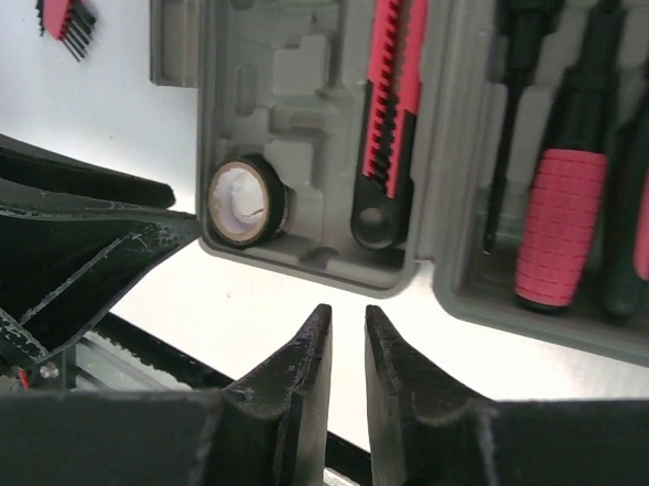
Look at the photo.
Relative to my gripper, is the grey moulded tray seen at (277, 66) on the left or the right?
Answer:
Left.
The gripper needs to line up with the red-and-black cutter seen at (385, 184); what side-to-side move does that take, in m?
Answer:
Right: 0.015 m.
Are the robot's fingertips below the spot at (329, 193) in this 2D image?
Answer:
Yes.
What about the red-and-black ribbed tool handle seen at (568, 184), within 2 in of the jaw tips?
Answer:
No.
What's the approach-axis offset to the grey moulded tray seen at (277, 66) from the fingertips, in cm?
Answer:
11.1 cm.
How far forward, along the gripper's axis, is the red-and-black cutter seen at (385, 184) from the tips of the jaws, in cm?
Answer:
5.5 cm.
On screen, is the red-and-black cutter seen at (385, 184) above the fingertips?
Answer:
Yes.
